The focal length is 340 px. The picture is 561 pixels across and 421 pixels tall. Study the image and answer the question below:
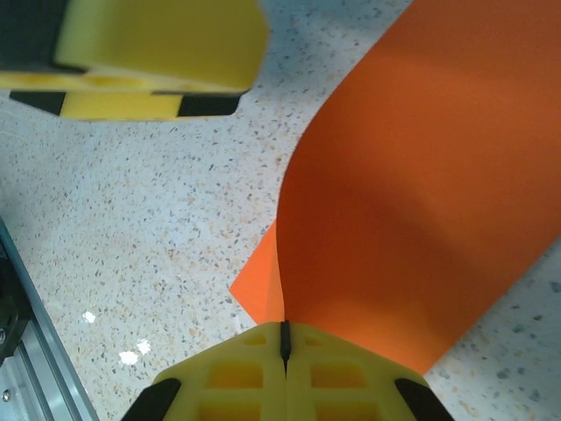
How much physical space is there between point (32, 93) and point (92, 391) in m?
0.213

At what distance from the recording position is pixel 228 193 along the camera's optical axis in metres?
0.193

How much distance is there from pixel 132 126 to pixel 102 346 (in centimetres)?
15.9

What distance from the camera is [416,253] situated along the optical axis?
0.133m

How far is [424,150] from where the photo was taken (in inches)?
5.36

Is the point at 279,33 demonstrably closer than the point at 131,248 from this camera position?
Yes

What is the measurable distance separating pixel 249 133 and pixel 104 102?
0.277ft

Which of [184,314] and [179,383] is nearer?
[179,383]

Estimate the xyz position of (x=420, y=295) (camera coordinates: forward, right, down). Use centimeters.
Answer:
(13.1, 5.3, 3.1)

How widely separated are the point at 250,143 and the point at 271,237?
0.054 metres

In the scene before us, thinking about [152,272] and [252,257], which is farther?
[152,272]

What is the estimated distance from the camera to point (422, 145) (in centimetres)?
13.7

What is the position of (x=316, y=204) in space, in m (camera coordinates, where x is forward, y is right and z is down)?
(0.161, 0.016, -0.004)

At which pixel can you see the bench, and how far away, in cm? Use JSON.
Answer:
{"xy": [158, 202], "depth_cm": 22.5}

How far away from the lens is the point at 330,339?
3.08 inches

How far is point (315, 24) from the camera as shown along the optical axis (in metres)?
0.176

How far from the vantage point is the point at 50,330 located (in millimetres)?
280

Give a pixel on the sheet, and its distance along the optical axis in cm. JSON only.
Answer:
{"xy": [421, 202], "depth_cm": 13.5}

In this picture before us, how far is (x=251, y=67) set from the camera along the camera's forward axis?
0.072 m
